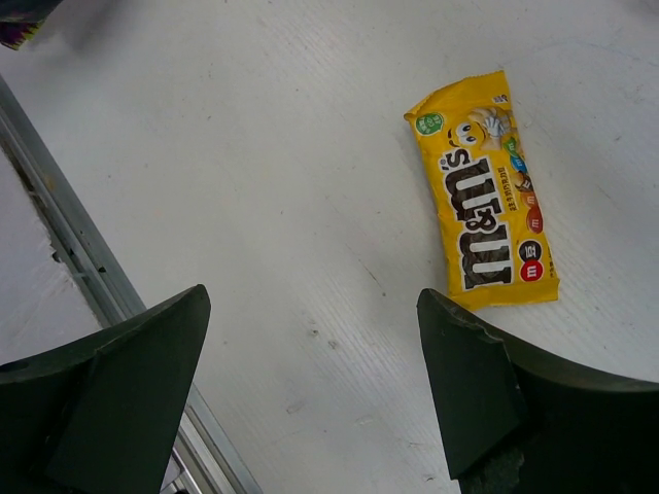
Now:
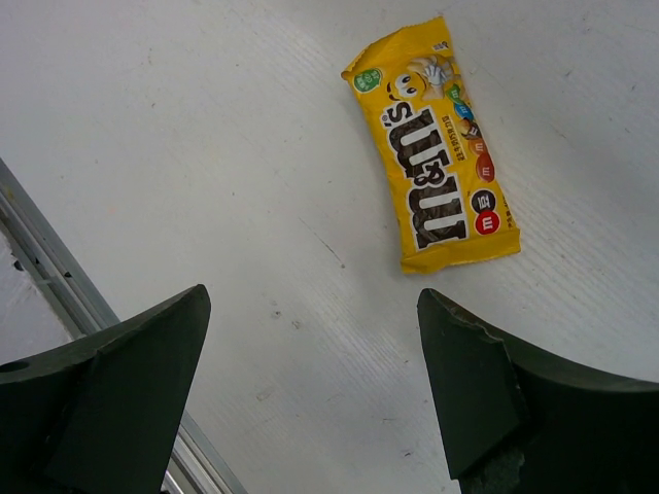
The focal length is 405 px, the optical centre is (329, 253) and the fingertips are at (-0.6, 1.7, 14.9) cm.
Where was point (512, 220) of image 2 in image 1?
[553, 270]
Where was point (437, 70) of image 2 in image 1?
[496, 122]
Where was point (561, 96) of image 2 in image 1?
[609, 158]
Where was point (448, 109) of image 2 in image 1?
[504, 161]
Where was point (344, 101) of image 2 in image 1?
[400, 137]
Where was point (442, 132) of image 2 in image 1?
[496, 181]
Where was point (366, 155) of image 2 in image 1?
[417, 192]
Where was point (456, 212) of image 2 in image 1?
[504, 258]
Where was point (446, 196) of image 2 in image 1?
[496, 242]
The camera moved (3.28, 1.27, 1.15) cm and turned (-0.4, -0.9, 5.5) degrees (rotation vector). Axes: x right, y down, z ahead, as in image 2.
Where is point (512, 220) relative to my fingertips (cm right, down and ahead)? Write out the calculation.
Same point in image 1: (553, 270)
Lens distortion: small
With the camera's turn undone = (553, 270) rotated by (0.4, 0.9, -5.5) degrees = (562, 245)
Shift in x = 562 - 512 = 50 px
Pixels from centre = 562 - 329 = 233 px
Depth = (focal length · move right - pixels from centre · move ahead) / shift = (405 · 3.28 - 233 · 1.15) / 50 = (1328.4 - 267.95) / 50 = 1060.45 / 50 = 21.2 cm
Right of the camera = (x - centre x) · depth / focal length = (512 - 329) · 21.2 / 405 = 9.6 cm
Down from the camera = (y - centre y) · depth / focal length = (220 - 253) · 21.2 / 405 = -1.7 cm
Offset = (right, down, depth) - fingertips = (9.6, -1.7, 21.2) - (-0.6, 1.7, 14.9) = (10.2, -3.4, 6.3) cm
Between the fingers? no
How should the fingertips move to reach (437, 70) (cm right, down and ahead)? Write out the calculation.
Same point in image 1: (496, 122)
Lens distortion: small
With the camera's turn undone = (496, 122) rotated by (0.4, 0.9, -5.5) degrees = (490, 102)
Shift in x = 490 - 437 = 53 px
Pixels from centre = 490 - 329 = 161 px
Depth = (focal length · move right - pixels from centre · move ahead) / shift = (405 · 3.28 - 161 · 1.15) / 53 = (1328.4 - 185.15) / 53 = 1143.25 / 53 = 21.6 cm
Right of the camera = (x - centre x) · depth / focal length = (437 - 329) · 21.6 / 405 = 5.8 cm
Down from the camera = (y - centre y) · depth / focal length = (70 - 253) · 21.6 / 405 = -9.8 cm
Offset = (right, down, depth) - fingertips = (5.8, -9.8, 21.6) - (-0.6, 1.7, 14.9) = (6.4, -11.5, 6.7) cm
Between the fingers? no
